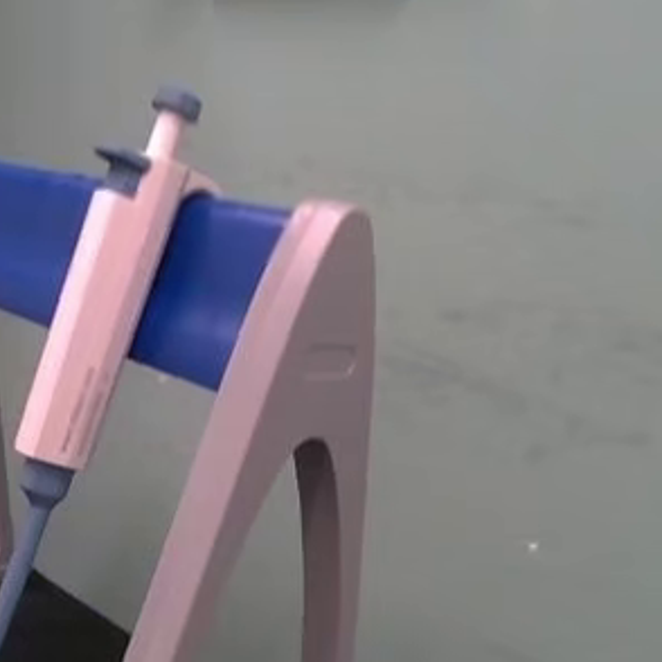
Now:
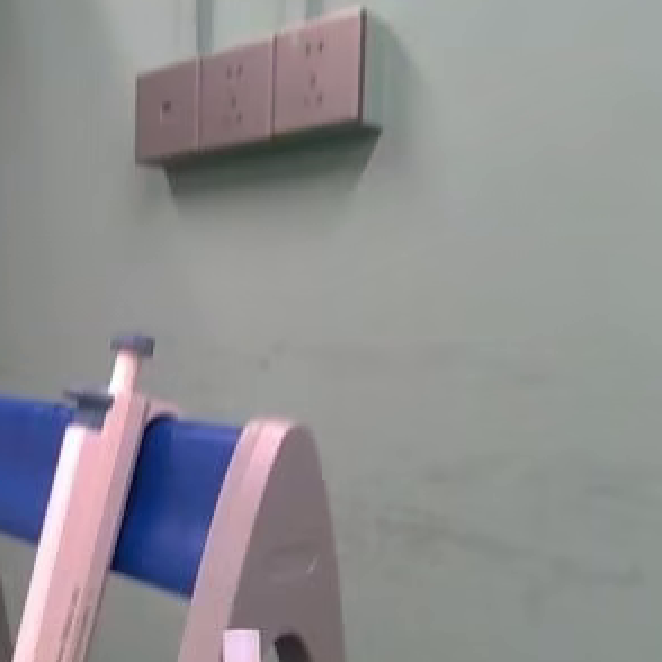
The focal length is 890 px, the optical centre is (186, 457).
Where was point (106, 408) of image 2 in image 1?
[142, 173]
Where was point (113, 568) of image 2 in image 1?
[130, 355]
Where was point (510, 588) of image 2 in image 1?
[514, 439]
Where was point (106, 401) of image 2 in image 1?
[143, 165]
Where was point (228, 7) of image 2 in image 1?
out of view
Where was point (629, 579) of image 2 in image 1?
[639, 440]
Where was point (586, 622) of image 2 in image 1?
[587, 479]
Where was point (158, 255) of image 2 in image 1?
[186, 48]
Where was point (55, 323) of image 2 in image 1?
[65, 115]
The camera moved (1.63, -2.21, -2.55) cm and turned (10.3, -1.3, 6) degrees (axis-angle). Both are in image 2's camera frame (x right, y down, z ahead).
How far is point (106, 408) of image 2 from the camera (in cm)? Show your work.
Same point in image 1: (142, 173)
Lens distortion: small
Without the rotation = (142, 173) rotated by (-10.3, 1.3, -6) degrees = (143, 346)
Shift in y = 346 − 408 = -62 px
Pixels from centre = 346 − 457 = -111 px
Depth = (focal length × move down − pixels from centre × move ahead) ÷ shift = (890 × (-2.21) − (-111) × (-2.55)) ÷ (-62) = (-1966.9 − 283.05) ÷ (-62) = -2249.95 ÷ (-62) = 36.3 cm
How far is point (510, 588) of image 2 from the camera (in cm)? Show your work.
Same point in image 1: (514, 439)
Lens distortion: small
Without the rotation = (514, 439) rotated by (-10.3, 1.3, -6) degrees = (545, 564)
Shift in x = 545 − 510 = 35 px
Pixels from centre = 545 − 186 = 359 px
Depth = (focal length × move right − pixels from centre × move ahead) ÷ shift = (890 × 1.63 − 359 × (-2.55)) ÷ 35 = (1450.7 − (-915.45)) ÷ 35 = 2366.15 ÷ 35 = 67.6 cm
